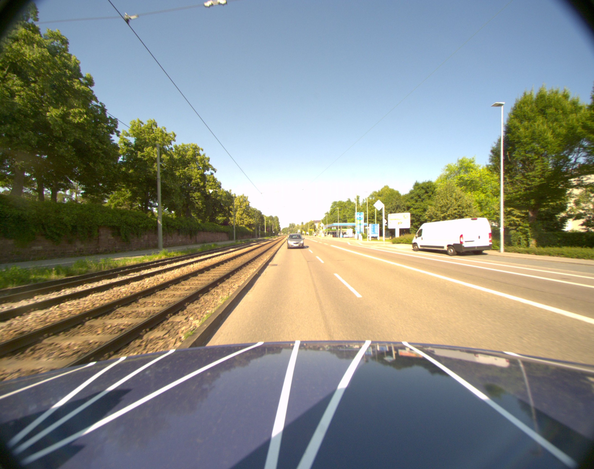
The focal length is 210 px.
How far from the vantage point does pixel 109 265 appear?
994 centimetres

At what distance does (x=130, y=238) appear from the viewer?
17.1m

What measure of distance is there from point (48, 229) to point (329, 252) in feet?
57.9

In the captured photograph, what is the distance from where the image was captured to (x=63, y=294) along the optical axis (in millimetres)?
6270

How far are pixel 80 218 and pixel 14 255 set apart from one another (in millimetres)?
3322

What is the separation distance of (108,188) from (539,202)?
36.2 metres

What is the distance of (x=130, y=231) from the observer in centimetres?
1689

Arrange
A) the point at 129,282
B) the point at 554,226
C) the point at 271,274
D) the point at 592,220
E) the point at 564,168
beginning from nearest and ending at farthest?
the point at 129,282 < the point at 271,274 < the point at 564,168 < the point at 554,226 < the point at 592,220

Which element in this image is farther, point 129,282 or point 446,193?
point 446,193

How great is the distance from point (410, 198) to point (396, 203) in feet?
9.26

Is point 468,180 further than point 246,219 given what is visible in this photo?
No

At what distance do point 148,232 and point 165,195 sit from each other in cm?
749

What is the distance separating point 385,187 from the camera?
216 feet

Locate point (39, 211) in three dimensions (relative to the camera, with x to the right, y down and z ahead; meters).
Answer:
(-13.52, -1.33, 10.93)

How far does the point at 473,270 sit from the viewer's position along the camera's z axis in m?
9.10

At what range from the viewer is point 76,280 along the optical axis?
7.37m

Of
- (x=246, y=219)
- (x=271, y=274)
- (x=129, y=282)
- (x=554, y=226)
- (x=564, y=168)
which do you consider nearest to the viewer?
(x=129, y=282)

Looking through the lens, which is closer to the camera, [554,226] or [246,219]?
[554,226]

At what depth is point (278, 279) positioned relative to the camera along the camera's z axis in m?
7.82

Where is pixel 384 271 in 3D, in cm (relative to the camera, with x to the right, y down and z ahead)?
(365, 145, 877)

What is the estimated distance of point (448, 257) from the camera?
1459 centimetres

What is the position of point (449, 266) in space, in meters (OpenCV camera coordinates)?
(7.34, 1.43, 10.13)

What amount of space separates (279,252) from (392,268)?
10839 millimetres
